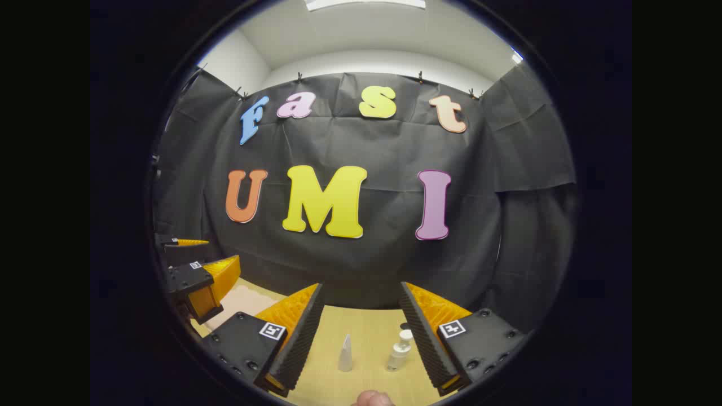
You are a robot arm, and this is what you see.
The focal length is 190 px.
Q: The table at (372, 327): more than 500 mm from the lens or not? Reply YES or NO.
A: YES
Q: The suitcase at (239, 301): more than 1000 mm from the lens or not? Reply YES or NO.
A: NO
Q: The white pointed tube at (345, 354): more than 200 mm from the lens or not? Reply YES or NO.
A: YES
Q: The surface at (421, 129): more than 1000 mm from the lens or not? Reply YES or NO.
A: NO
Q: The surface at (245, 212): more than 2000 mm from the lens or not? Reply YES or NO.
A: NO
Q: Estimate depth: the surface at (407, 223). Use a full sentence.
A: The estimated depth of the surface at (407, 223) from the camera is 28.5 in.
